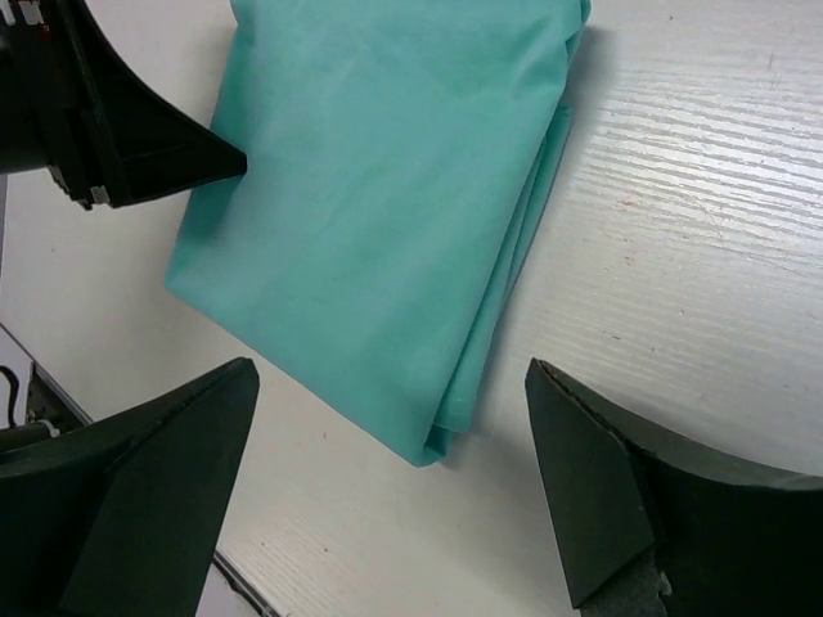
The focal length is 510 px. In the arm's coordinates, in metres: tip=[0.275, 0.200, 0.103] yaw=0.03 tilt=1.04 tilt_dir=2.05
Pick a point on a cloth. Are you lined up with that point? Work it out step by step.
Cloth: at (401, 127)
Spot straight below the gripper: (517, 355)
Error right in the picture ≈ -0.053 m
Error up in the picture ≈ 0.107 m
Picture right, in the arm's axes = (cos(yaw), sin(yaw)) = (cos(0.03), sin(0.03)) = (1.000, 0.030)
Picture up, in the arm's axes = (-sin(yaw), cos(yaw)) = (-0.030, 1.000)
Move = error right × picture right + error up × picture up = -0.053 × (1.000, 0.030) + 0.107 × (-0.030, 1.000) = (-0.056, 0.105) m
Goal = tip + move = (0.275, 0.200) + (-0.056, 0.105) = (0.219, 0.305) m
Distance to move = √((-0.056)² + 0.105²) = 0.119 m
Lined up (within 0.02 m)? 0.119 ≥ 0.02, so no
